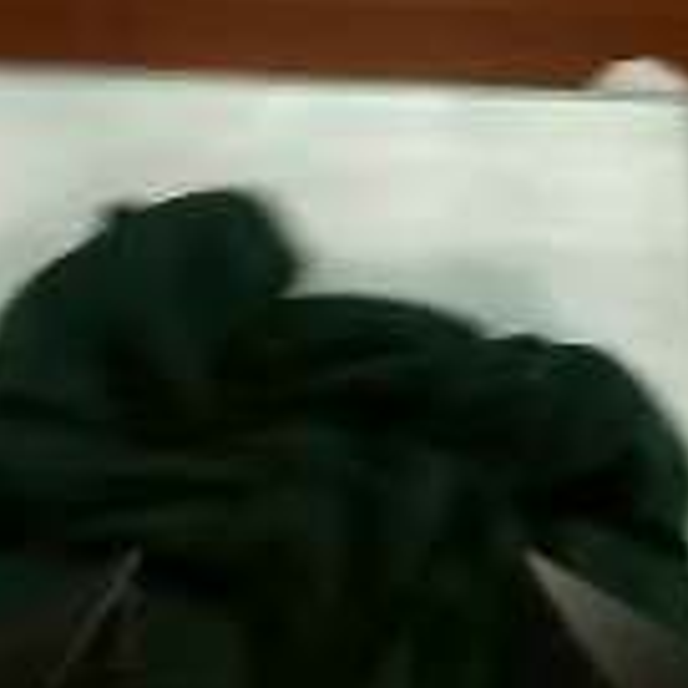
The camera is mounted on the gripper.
sensor-to-surface at (x=204, y=225) distance (inches)	15.8
distance from camera to the surface at (x=341, y=609) (inches)	14.7
the surface at (x=179, y=493) range from camera (inches)	14.8
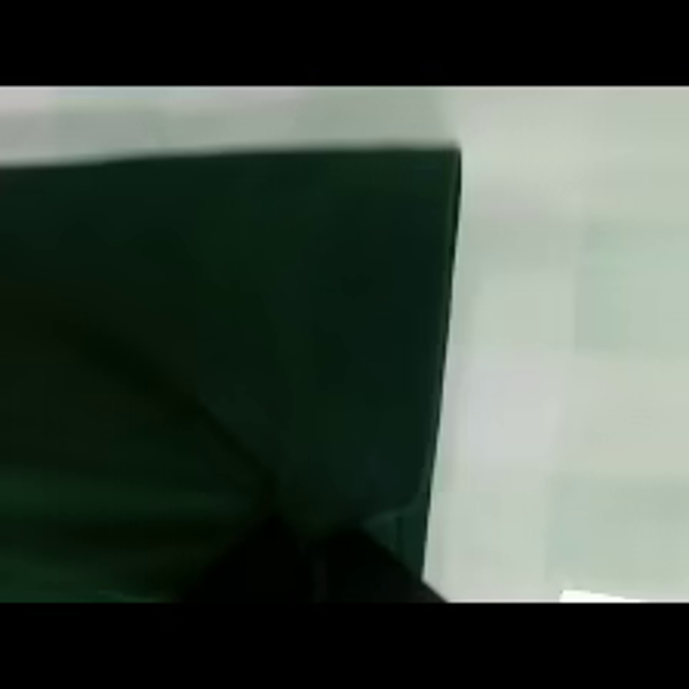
sensor-to-surface at (x=555, y=229) distance (inches)	7.9
distance from camera to the surface at (x=370, y=118) (inches)	8.0
the surface at (x=389, y=195) range from camera (inches)	8.2
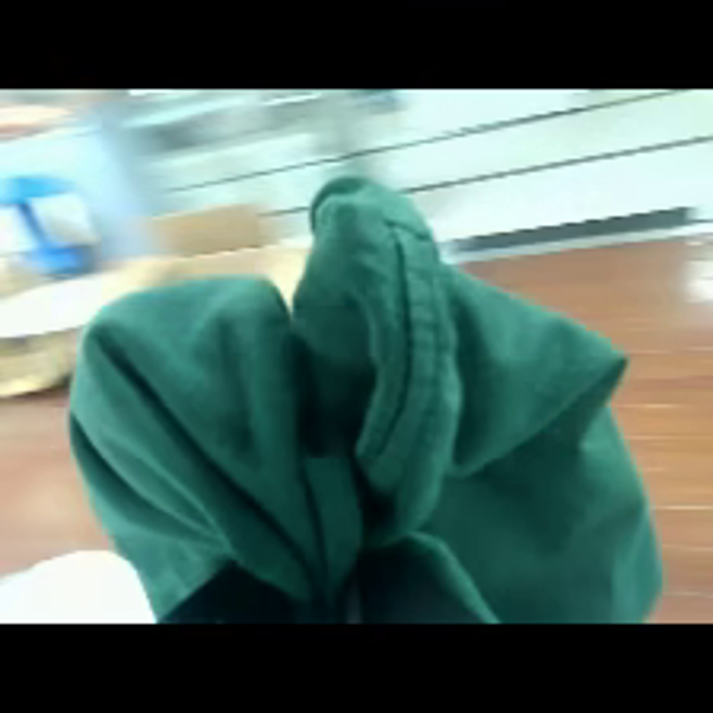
sensor-to-surface at (x=415, y=157) distance (inches)	57.9
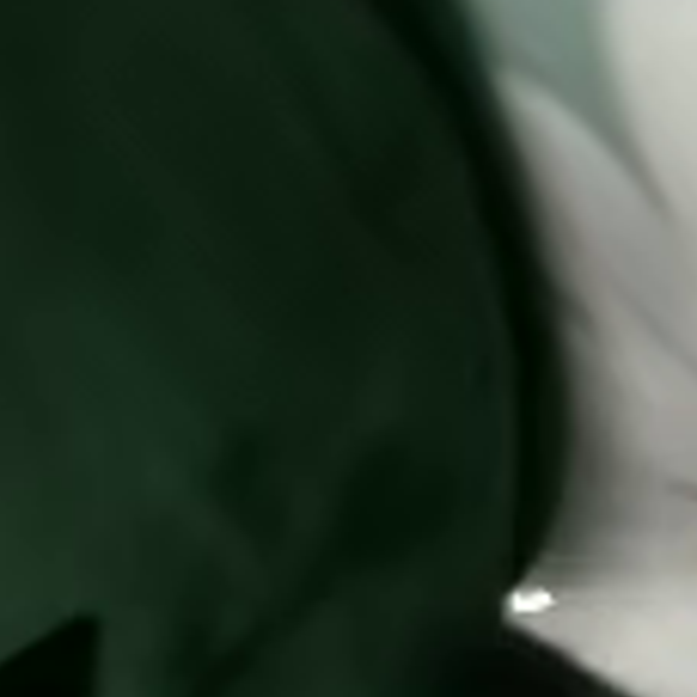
sensor-to-surface at (x=64, y=693) distance (inches)	6.5
